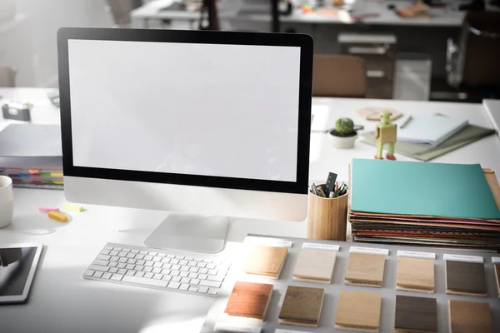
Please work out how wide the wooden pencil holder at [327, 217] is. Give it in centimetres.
About 8.1 centimetres
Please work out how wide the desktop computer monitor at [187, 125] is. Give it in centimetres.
About 51.4 centimetres
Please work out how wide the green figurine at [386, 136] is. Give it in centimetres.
About 5.4 centimetres
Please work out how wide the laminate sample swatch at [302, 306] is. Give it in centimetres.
About 8.9 centimetres
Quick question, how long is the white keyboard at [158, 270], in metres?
About 0.263 metres
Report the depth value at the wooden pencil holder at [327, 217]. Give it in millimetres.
About 1922 millimetres
